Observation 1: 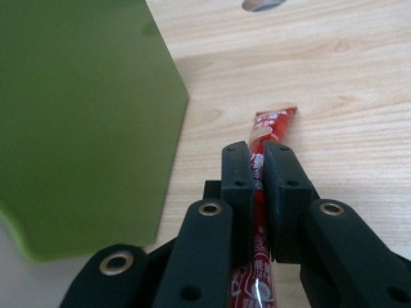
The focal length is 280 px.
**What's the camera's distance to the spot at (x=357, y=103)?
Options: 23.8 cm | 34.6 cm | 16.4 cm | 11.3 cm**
16.4 cm

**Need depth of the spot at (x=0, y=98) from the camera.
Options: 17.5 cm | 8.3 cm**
8.3 cm

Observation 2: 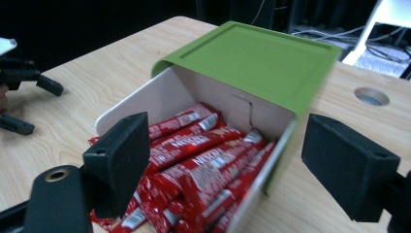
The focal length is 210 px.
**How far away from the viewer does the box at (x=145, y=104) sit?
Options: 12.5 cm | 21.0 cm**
21.0 cm

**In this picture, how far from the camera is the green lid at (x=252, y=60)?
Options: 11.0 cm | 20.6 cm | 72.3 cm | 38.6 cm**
20.6 cm

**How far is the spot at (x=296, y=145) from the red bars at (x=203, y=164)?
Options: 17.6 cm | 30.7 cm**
17.6 cm

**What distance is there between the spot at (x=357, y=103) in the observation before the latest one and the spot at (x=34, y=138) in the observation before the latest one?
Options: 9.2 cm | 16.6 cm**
16.6 cm

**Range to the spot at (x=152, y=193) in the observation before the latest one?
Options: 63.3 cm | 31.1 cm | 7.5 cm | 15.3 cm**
15.3 cm

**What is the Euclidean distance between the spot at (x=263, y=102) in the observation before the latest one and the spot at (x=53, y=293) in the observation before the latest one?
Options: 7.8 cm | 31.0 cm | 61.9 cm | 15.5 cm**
15.5 cm

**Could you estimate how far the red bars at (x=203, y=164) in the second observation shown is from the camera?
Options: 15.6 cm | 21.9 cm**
15.6 cm

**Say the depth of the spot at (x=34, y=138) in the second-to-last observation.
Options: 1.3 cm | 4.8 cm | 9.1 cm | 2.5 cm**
9.1 cm

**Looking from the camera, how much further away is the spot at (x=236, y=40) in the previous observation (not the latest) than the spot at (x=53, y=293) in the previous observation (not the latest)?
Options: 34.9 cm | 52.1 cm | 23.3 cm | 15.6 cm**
15.6 cm

